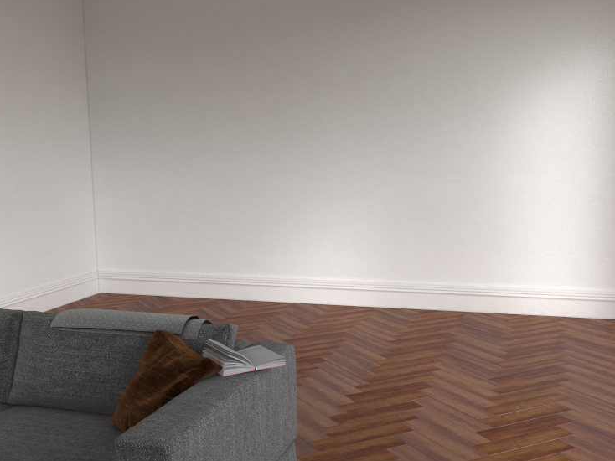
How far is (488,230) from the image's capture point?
6731 mm

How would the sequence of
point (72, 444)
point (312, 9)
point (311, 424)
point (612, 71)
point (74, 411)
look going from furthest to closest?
point (312, 9) → point (612, 71) → point (311, 424) → point (74, 411) → point (72, 444)

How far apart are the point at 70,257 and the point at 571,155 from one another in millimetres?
4902

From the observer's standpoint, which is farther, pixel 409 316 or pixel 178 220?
pixel 178 220

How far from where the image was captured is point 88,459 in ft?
8.96

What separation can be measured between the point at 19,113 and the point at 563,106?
4847 millimetres

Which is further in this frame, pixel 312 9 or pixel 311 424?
pixel 312 9

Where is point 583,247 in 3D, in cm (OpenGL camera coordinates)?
(237, -15, -651)

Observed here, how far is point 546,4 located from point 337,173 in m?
2.31

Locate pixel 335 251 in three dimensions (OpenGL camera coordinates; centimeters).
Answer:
(27, -20, -718)

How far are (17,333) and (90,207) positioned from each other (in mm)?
4518

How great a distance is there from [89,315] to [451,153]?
166 inches

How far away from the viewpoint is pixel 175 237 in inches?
303

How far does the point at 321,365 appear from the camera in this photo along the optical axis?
523 cm

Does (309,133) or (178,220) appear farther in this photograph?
(178,220)

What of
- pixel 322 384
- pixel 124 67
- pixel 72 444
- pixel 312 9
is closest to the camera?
pixel 72 444

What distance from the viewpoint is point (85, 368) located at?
329cm

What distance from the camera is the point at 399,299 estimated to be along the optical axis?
7027mm

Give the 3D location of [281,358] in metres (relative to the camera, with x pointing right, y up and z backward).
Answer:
(-0.11, -0.56, -3.22)

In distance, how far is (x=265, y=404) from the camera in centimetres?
302

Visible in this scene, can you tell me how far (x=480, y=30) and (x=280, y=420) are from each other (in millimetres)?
4518

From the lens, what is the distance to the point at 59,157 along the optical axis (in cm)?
736

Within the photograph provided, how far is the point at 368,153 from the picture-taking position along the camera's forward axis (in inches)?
275
